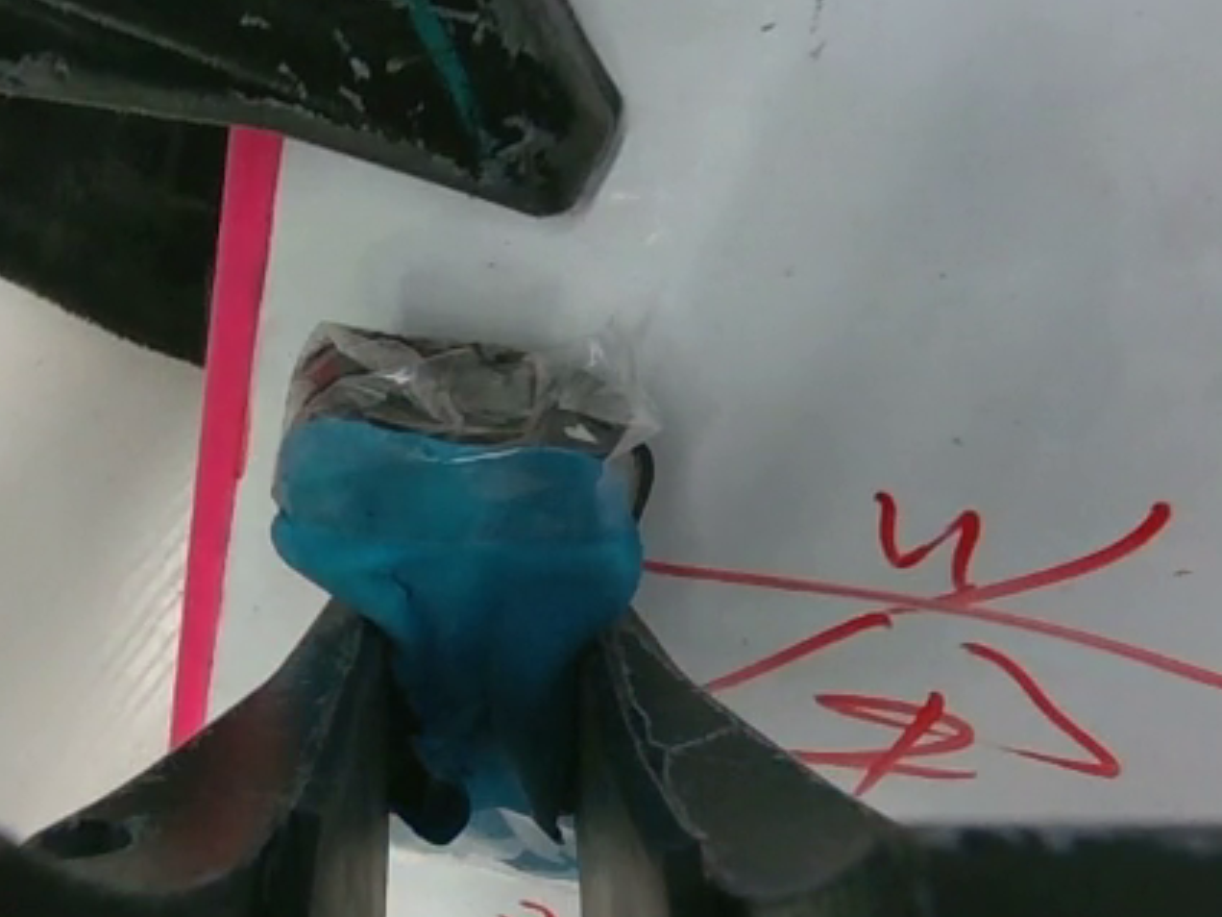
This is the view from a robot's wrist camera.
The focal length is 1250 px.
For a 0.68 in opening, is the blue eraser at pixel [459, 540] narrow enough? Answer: no
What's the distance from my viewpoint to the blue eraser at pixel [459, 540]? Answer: approx. 4.5 in
